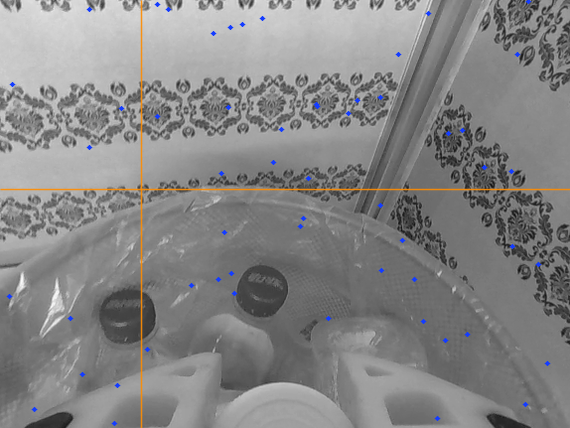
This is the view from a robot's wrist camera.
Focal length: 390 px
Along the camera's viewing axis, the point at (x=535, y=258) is 0.33 m out.
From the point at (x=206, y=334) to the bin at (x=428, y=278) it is 0.15 m.
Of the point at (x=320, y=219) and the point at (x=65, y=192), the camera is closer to the point at (x=320, y=219).
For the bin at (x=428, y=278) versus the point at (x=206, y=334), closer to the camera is the bin at (x=428, y=278).
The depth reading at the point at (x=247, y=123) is 0.43 m.
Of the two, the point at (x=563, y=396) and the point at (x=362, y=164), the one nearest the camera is the point at (x=563, y=396).
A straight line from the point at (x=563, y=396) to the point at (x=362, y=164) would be 0.32 m long.
